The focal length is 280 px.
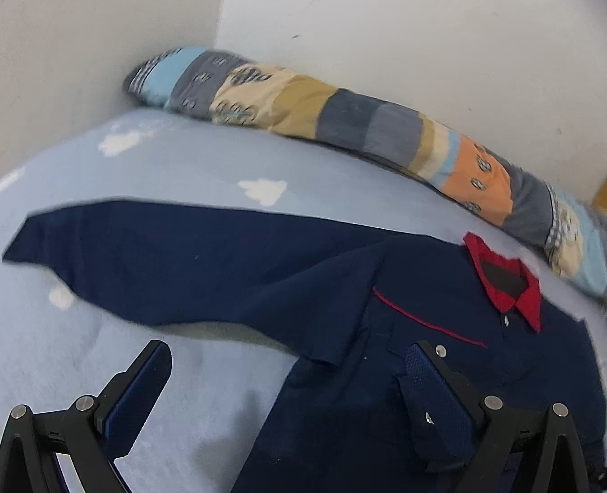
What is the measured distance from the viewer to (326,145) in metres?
0.639

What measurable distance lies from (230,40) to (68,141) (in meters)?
0.823

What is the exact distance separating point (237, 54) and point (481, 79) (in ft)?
3.290

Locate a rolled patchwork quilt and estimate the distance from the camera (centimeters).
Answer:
(337, 113), 55.9 centimeters

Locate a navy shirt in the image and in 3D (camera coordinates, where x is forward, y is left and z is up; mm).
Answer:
(337,434), at (176, -28, -142)

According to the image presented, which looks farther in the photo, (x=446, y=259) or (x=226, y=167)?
(x=226, y=167)

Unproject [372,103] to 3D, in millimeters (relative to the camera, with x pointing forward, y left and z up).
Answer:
(570, -161, 331)

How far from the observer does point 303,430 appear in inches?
6.64

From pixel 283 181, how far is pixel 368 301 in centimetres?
28.0

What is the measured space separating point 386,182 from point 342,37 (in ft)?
2.396

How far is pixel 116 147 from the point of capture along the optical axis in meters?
0.475

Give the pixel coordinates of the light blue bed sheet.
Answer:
(44, 343)

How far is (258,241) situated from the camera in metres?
0.329

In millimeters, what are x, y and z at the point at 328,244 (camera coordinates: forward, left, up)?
(352, -32, 2)

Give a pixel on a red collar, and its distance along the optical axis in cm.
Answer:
(504, 276), 37.8 cm

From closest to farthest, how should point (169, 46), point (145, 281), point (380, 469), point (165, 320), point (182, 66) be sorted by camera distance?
1. point (380, 469)
2. point (165, 320)
3. point (145, 281)
4. point (182, 66)
5. point (169, 46)

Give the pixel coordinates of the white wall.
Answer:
[427,28]

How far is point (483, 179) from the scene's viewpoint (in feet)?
1.697

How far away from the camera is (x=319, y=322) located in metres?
0.224

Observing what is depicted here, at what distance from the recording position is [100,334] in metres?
0.197

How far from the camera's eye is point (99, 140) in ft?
1.620

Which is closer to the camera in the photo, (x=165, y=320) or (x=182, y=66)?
(x=165, y=320)
